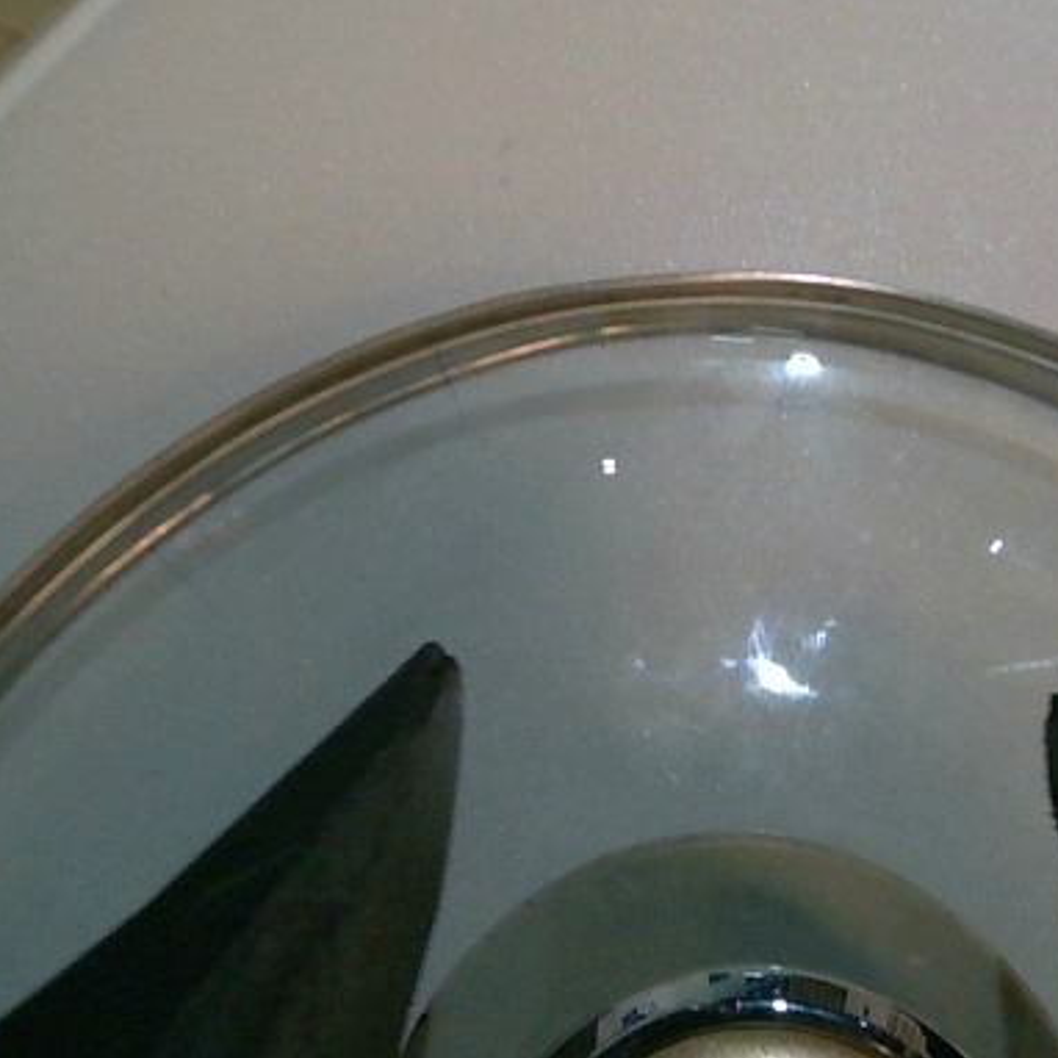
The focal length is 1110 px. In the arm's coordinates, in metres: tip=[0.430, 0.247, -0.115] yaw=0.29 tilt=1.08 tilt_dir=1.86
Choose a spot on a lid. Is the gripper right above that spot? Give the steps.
Lid: pixel (768, 549)
Going straight down, the gripper lands at: (709, 822)
Gap right in the image ≈ 0.009 m
Gap up in the image ≈ 0.038 m
Image right, in the arm's axes = (cos(yaw), sin(yaw)) = (cos(0.29), sin(0.29)) = (0.958, 0.286)
Image up, in the arm's axes = (-sin(yaw), cos(yaw)) = (-0.286, 0.958)
Move = gap right · image right + gap up · image up = 0.009 · (0.958, 0.286) + 0.038 · (-0.286, 0.958) = (-0.002, 0.039) m
New position = tip + move = (0.430, 0.247) + (-0.002, 0.039) = (0.428, 0.286) m
Length of the move = √((-0.002)² + 0.039²) = 0.039 m
Lined up (within 0.02 m)? 0.039 ≥ 0.02, so no
